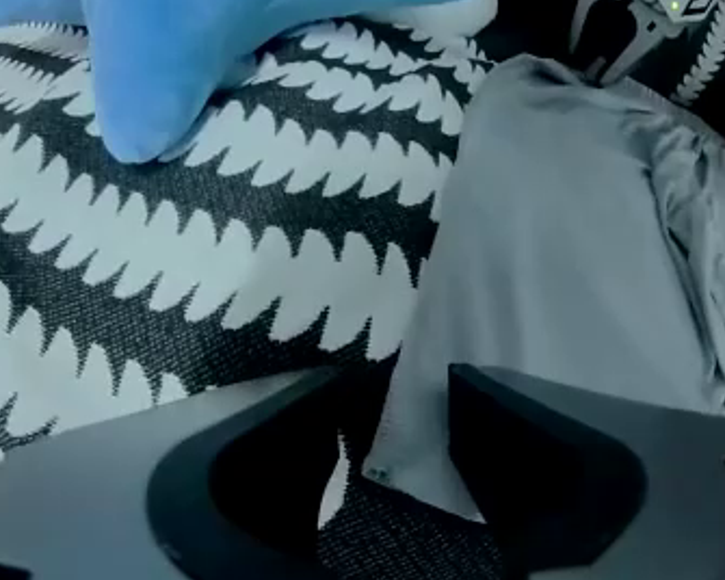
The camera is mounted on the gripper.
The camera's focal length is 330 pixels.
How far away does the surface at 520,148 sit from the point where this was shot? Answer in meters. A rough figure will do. approximately 0.19 m
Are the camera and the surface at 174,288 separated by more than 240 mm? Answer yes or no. no
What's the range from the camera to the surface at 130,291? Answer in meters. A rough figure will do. approximately 0.12 m
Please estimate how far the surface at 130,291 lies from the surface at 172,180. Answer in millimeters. approximately 54 mm
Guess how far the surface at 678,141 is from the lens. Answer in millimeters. approximately 222 mm
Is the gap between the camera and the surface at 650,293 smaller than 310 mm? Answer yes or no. yes
